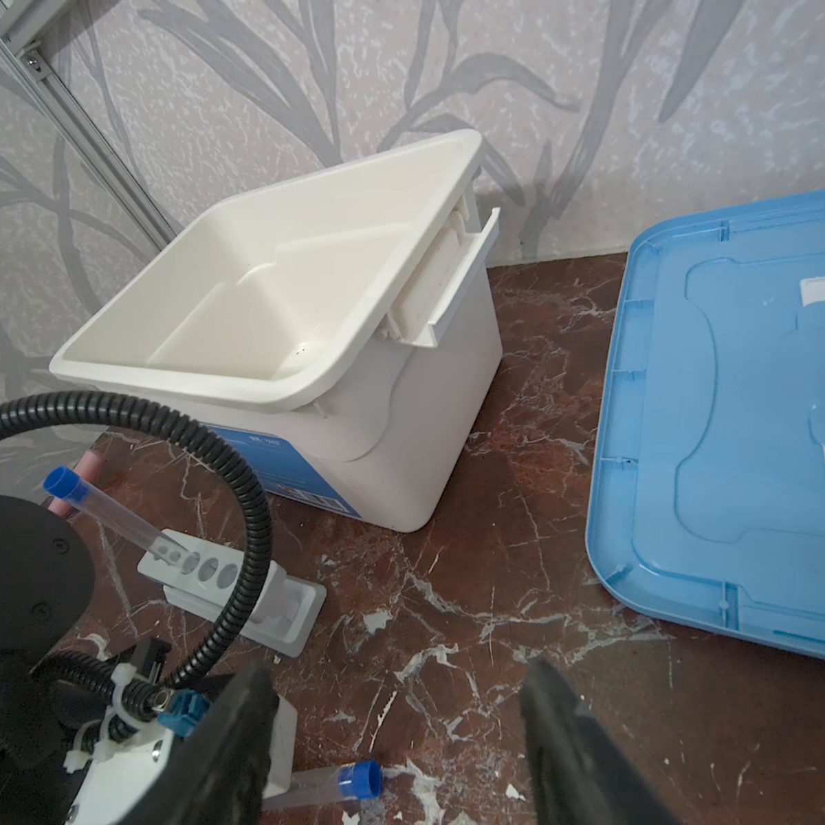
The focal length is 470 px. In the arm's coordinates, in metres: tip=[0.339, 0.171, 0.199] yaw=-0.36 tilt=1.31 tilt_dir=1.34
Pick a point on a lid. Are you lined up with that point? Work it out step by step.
Lid: pixel (818, 427)
Where the gripper would land if it went straight down: below the picture
Offset right in the picture ~ 0.192 m
Offset up in the picture ~ 0.155 m
Picture right, in the arm's axes = (cos(yaw), sin(yaw)) = (cos(-0.36), sin(-0.36)) = (0.936, -0.352)
Picture up, in the arm's axes = (-sin(yaw), cos(yaw)) = (0.352, 0.936)
Move = offset right * picture right + offset up * picture up = 0.192 * (0.936, -0.352) + 0.155 * (0.352, 0.936) = (0.234, 0.077) m
Goal = tip + move = (0.339, 0.171) + (0.234, 0.077) = (0.573, 0.248) m
Distance to move = sqrt(0.234**2 + 0.077**2) = 0.246 m
Lined up (within 0.02 m)? 0.246 >= 0.02, so no
